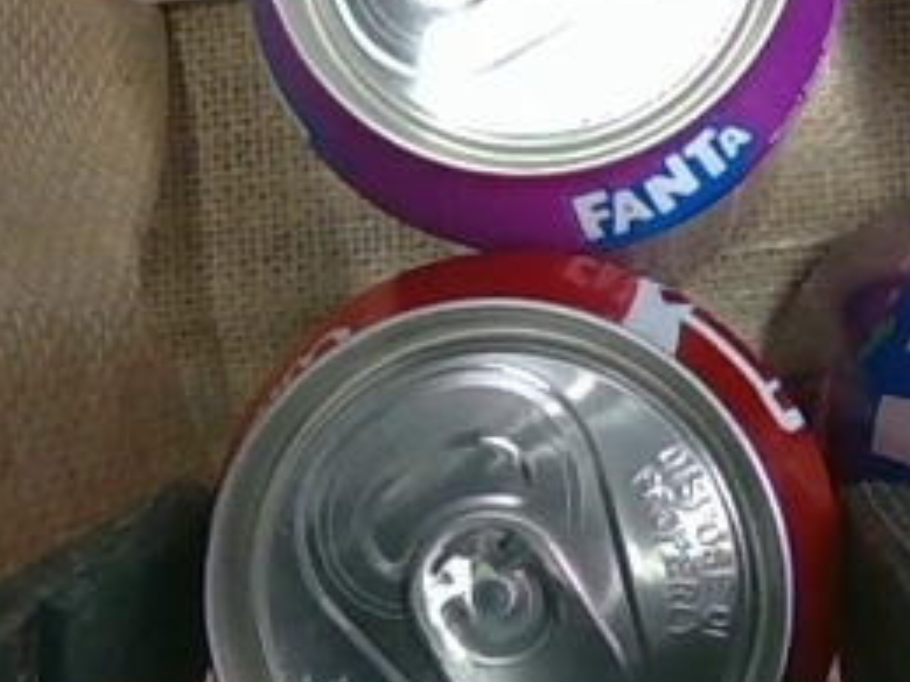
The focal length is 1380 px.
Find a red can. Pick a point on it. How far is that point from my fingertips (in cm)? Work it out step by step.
Where the fingertips would meet: at (533, 507), depth ≈ 14.9 cm
Red can: at (523, 540), depth ≈ 12.1 cm
Forward = object depth - fingertip depth = 12.1 - 14.9 = -2.8 cm
Right of the fingertips ≈ 0.1 cm
Down from the fingertips ≈ 0.0 cm
Straight-line distance = sqrt(forward^2 + right^2 + down^2) = sqrt((-2.8)^2 + 0.1^2 + 0.0^2) = 2.8 cm
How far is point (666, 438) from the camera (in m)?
0.122
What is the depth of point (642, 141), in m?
0.133
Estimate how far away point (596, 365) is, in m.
0.122
